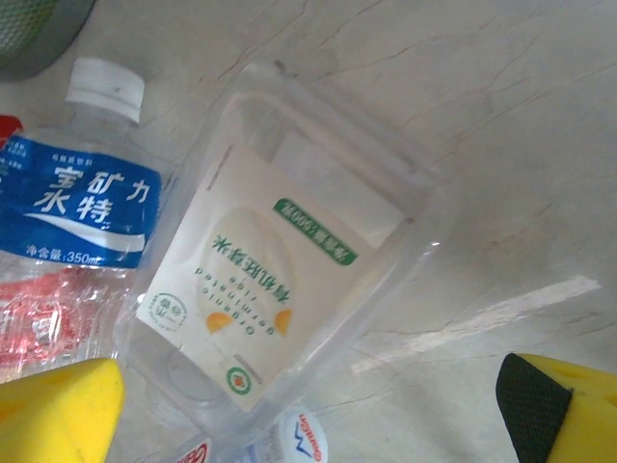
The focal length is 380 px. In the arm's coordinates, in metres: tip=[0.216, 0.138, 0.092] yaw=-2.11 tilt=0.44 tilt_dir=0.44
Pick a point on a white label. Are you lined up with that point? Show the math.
White label: at (270, 299)
Where the gripper would land: (376, 274)
Gap right in the image ≈ -0.027 m
Gap up in the image ≈ 0.004 m
Image right, in the arm's axes = (cos(yaw), sin(yaw)) = (cos(-2.11), sin(-2.11)) = (-0.513, -0.858)
Image up, in the arm's axes = (-sin(yaw), cos(yaw)) = (0.858, -0.513)
Move = gap right * image right + gap up * image up = -0.027 * (-0.513, -0.858) + 0.004 * (0.858, -0.513) = (0.017, 0.021) m
Goal = tip + move = (0.216, 0.138) + (0.017, 0.021) = (0.233, 0.159) m
Length of the move = sqrt(0.017^2 + 0.021^2) = 0.027 m
Lined up (within 0.02 m)? 0.027 >= 0.02, so no
